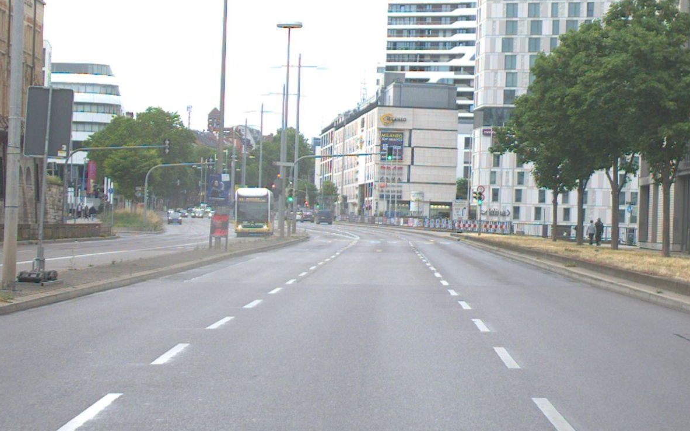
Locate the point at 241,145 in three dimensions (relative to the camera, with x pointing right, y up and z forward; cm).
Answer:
(-379, 253, 7293)

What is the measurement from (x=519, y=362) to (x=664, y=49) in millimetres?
44667

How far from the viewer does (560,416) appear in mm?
14403

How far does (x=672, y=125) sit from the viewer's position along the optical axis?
213 ft

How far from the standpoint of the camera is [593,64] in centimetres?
7842

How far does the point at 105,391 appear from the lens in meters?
16.3

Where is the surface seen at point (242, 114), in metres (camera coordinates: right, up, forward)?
(-3.75, 3.66, 72.93)

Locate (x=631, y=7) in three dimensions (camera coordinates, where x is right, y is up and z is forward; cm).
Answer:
(1146, 828, 7996)

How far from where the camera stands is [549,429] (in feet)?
44.8

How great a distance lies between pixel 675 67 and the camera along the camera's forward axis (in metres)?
65.6

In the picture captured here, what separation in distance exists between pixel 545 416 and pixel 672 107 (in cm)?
5086

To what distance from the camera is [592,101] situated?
78518mm

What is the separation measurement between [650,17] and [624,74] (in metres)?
3.36

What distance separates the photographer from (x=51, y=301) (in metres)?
30.7

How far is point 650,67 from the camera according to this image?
6349 cm
